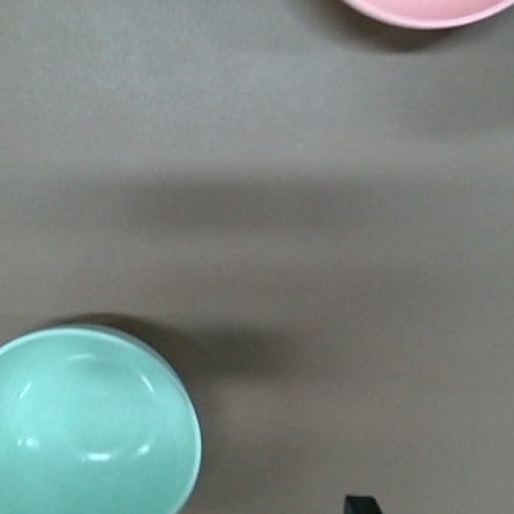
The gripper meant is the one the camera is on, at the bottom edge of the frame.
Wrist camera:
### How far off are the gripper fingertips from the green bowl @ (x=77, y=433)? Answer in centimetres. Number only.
22.5

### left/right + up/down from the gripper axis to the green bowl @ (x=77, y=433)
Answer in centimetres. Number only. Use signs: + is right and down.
-7.1, 5.4

